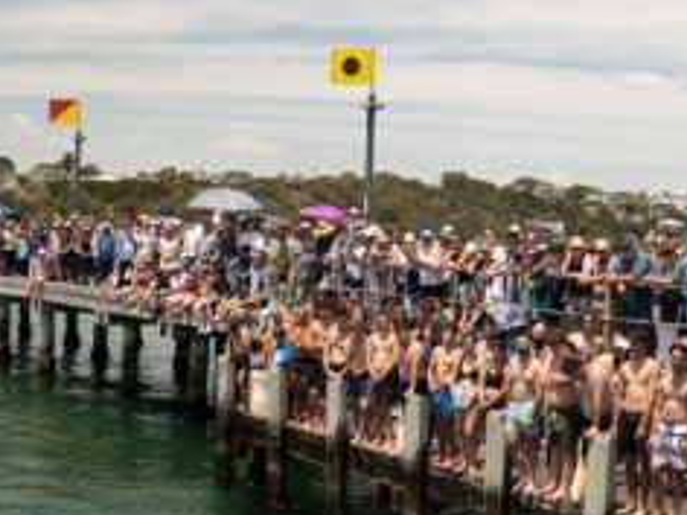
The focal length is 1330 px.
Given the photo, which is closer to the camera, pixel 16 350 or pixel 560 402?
pixel 560 402

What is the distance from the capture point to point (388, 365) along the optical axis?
1794 cm

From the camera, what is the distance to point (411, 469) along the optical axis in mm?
16951

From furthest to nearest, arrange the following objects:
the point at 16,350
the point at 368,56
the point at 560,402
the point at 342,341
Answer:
the point at 16,350 > the point at 368,56 > the point at 342,341 > the point at 560,402

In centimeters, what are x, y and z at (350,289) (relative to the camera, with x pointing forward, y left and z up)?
(2217, -13, -54)

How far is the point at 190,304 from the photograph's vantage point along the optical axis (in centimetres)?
2889

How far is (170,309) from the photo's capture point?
2945cm

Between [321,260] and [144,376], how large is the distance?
15.3 metres

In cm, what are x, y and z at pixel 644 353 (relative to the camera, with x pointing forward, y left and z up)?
(1386, -319, -101)

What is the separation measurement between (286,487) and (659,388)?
828 cm

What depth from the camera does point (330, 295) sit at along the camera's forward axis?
20332 millimetres

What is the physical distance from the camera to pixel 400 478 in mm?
17505

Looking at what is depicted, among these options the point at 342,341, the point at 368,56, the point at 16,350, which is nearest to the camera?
the point at 342,341

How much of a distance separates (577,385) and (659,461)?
1399mm

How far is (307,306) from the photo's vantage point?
826 inches

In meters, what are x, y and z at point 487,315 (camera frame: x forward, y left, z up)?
(17.93, -1.94, -0.78)

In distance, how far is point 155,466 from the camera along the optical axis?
23.7 m

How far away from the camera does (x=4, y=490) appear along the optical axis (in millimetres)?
21477

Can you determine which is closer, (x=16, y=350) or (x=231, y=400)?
(x=231, y=400)

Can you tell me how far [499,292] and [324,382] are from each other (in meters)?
3.28

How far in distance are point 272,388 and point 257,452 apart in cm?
162

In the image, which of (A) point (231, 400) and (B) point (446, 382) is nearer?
(B) point (446, 382)

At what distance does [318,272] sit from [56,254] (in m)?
16.5
